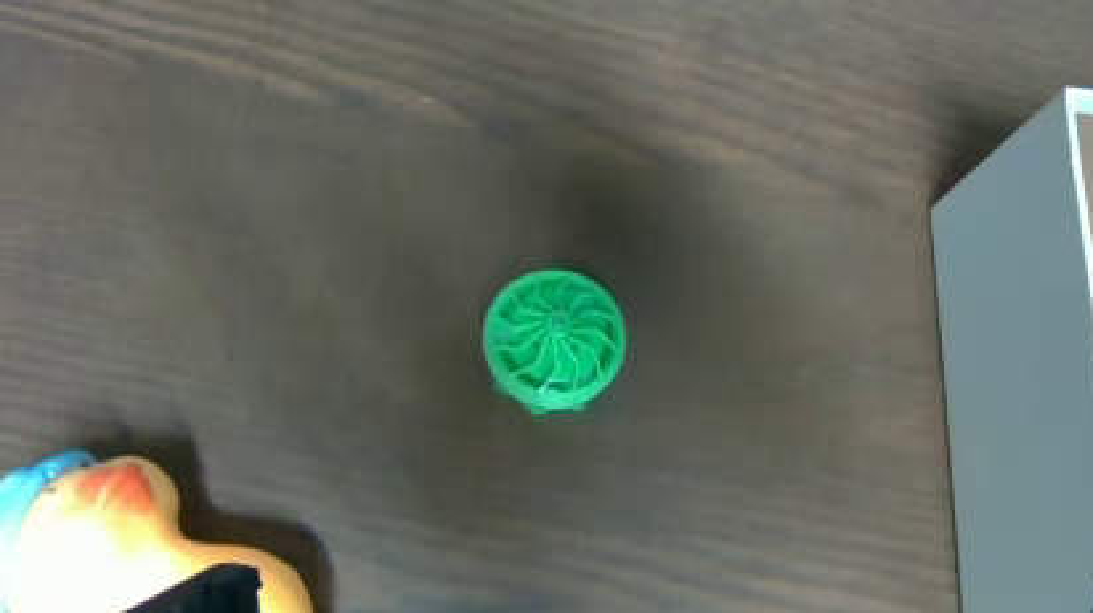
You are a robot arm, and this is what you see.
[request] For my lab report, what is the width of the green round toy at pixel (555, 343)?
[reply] roughly 2.0 inches
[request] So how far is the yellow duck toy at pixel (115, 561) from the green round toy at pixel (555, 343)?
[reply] roughly 5.8 inches
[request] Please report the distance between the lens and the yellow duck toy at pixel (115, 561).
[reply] roughly 9.8 inches
